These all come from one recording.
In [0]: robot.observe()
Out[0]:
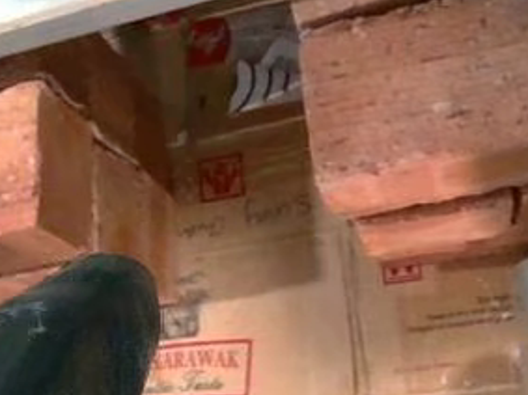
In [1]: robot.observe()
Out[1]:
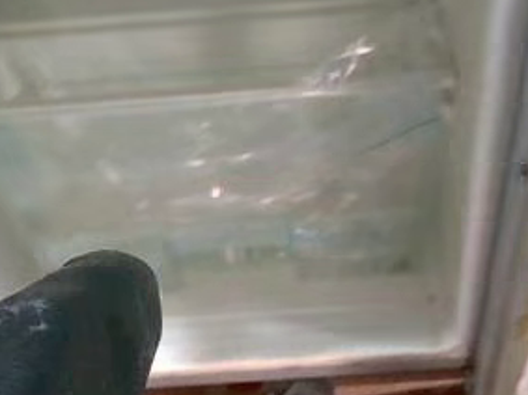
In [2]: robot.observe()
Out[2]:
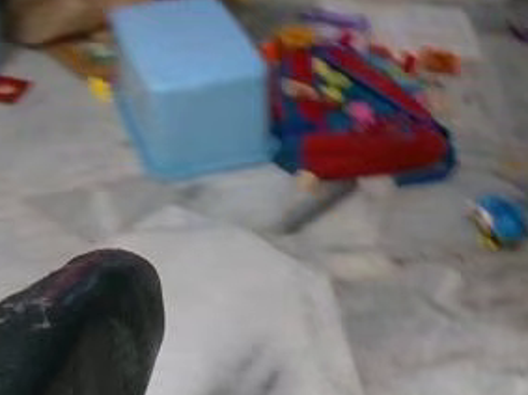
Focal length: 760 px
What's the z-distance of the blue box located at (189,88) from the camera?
About 48.6 inches.
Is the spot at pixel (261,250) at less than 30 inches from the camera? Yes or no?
No.
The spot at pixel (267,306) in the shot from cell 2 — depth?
About 43.6 inches.
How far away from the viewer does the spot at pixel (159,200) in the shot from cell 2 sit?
About 50.3 inches.
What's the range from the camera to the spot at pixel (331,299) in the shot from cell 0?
About 23.0 inches.
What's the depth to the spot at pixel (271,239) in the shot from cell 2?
About 47.9 inches.
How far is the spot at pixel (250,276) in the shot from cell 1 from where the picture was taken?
About 28.8 inches.
